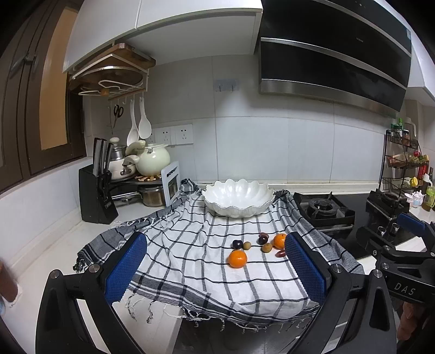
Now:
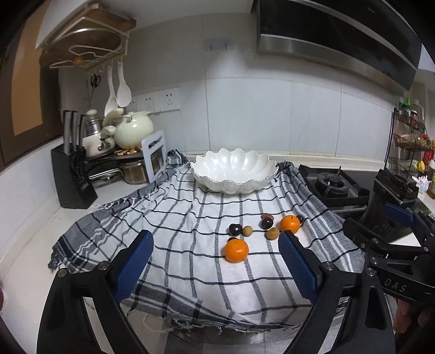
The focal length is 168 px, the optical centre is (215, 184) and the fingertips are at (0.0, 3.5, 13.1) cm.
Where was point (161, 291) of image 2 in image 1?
[179, 287]
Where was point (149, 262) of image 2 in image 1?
[168, 267]
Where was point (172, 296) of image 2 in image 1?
[188, 290]
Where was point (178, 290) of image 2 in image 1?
[192, 286]
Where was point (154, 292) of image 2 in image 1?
[173, 287]
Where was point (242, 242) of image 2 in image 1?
[243, 253]
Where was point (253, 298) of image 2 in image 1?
[249, 293]
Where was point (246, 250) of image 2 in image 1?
[245, 259]
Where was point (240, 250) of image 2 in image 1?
[240, 258]
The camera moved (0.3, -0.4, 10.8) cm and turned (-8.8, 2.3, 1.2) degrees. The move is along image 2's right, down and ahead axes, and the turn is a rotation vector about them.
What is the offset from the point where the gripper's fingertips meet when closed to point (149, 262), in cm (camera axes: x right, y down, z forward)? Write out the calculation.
Same point in image 1: (168, 267)
Lens distortion: noticeable, but triangulation still works here
With the camera's turn undone = (168, 267) rotated by (8.8, -2.3, -1.2) degrees = (165, 239)
Shift in y = 239 − 262 = -23 px
Pixels from centre = 239 − 184 = 55 px
Depth = (focal length × move down − pixels from centre × move ahead) / shift = (168 × (-0.4) − 55 × 10.8) / (-23) = (-67.2 − 594) / (-23) = -661.2 / (-23) = 28.7 cm
Right of the camera ≈ -13.0 cm
Down from the camera ≈ 15.2 cm
Offset = (right, down, depth) − fingertips = (-13.0, 15.2, 28.7) − (0.0, 3.5, 13.1) = (-13.0, 11.7, 15.6) cm
Would closing now pinch that exact spot? no
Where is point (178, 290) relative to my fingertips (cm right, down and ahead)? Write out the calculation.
Same point in image 1: (192, 286)
Lens distortion: noticeable, but triangulation still works here
With the camera's turn undone = (192, 286) rotated by (8.8, -2.3, -1.2) degrees = (189, 254)
Shift in y = 254 − 290 = -36 px
Pixels from centre = 254 − 184 = 70 px
Depth = (focal length × move down − pixels from centre × move ahead) / shift = (168 × (-0.4) − 70 × 10.8) / (-36) = (-67.2 − 756) / (-36) = -823.2 / (-36) = 22.9 cm
Right of the camera ≈ -6.0 cm
Down from the camera ≈ 17.3 cm
Offset = (right, down, depth) − fingertips = (-6.0, 17.3, 22.9) − (0.0, 3.5, 13.1) = (-6.0, 13.8, 9.8) cm
Would closing now pinch that exact spot? no
